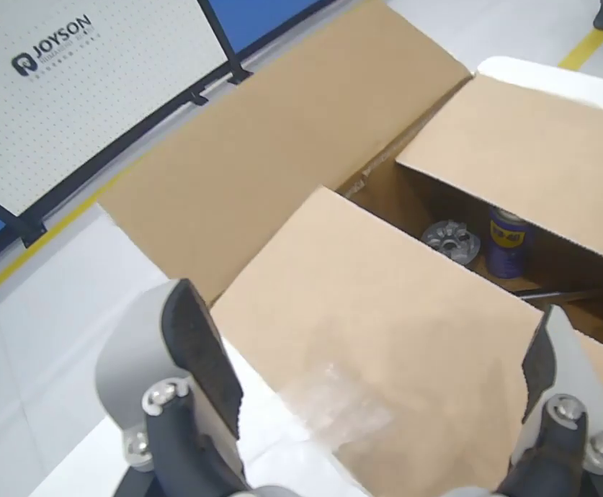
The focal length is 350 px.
Depth-wise, how much farther is pixel [73, 384] than the blue spray can located at [505, 243]?
A) 42 inches B) 21 inches C) 30 inches D) 60 inches
A) 42 inches
How long would a straight line from pixel [150, 231] to the blue spray can located at [505, 243] be?
A) 23 inches B) 11 inches
B) 11 inches
In this image, which is closer: pixel [328, 351] or pixel [562, 484]?
A) pixel [328, 351] B) pixel [562, 484]
B) pixel [562, 484]
Estimate the distance from the camera to pixel [372, 359].
A) 13 inches B) 4 inches C) 7 inches D) 2 inches
C) 7 inches
Give me the range from the camera to pixel [6, 274].
A) 45 inches B) 15 inches C) 26 inches D) 77 inches
D) 77 inches
